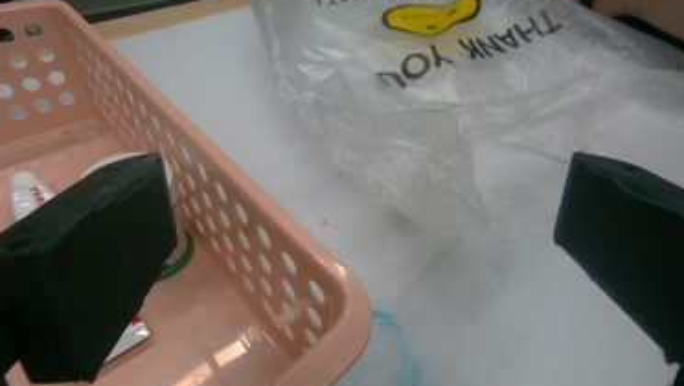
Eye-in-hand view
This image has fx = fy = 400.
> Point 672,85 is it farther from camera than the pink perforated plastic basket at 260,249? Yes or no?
yes
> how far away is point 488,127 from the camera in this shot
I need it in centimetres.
31.5 cm
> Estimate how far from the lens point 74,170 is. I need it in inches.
10.3 in
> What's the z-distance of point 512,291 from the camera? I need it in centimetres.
21.5 cm
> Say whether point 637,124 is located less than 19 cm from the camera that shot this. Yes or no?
no
